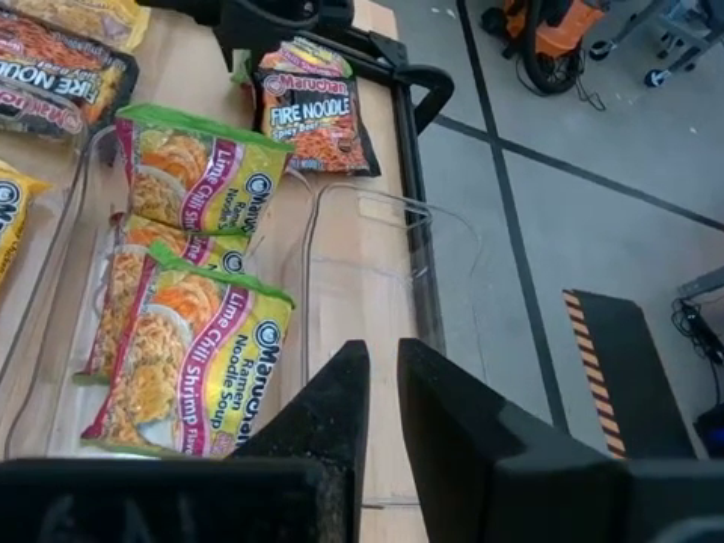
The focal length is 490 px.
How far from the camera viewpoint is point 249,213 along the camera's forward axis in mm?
393

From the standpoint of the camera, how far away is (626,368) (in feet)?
6.596

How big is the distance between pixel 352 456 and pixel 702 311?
2875 mm

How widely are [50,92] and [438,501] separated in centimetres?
47.3

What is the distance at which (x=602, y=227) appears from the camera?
2417 mm

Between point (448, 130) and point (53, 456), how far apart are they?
6.919 feet

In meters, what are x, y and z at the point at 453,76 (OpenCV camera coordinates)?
(0.443, -0.957, 2.423)

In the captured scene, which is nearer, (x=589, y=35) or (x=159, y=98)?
(x=159, y=98)

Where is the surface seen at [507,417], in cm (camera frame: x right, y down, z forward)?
(2.0, 2.1, 7.0)

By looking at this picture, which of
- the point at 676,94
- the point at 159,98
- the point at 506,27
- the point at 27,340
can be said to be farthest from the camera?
the point at 676,94

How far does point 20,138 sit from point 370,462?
0.417 metres

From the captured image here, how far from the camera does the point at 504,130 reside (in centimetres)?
240.7

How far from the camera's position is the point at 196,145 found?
338 mm

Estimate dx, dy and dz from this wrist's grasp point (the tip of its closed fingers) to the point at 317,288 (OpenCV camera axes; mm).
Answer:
(-49, -2, 377)

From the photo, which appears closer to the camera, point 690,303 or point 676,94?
point 690,303

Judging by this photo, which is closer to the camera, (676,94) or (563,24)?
(563,24)

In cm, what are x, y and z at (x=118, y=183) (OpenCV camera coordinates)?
(-22.2, -8.0, 43.0)

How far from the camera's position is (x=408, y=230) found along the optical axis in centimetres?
58.3

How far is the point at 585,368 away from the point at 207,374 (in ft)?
6.090

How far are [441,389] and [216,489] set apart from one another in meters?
0.051

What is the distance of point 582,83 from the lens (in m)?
3.064

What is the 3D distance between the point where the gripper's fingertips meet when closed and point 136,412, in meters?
0.274

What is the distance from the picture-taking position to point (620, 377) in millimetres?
1962

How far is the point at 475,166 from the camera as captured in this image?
2.170 meters

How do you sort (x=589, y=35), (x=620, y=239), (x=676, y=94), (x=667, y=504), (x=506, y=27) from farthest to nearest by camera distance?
(x=676, y=94)
(x=589, y=35)
(x=506, y=27)
(x=620, y=239)
(x=667, y=504)

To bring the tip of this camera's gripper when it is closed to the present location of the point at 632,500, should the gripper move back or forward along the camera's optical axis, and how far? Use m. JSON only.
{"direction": "back", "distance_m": 0.073}

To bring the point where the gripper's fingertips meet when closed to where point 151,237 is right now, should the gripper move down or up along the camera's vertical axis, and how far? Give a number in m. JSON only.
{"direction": "up", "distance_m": 0.045}
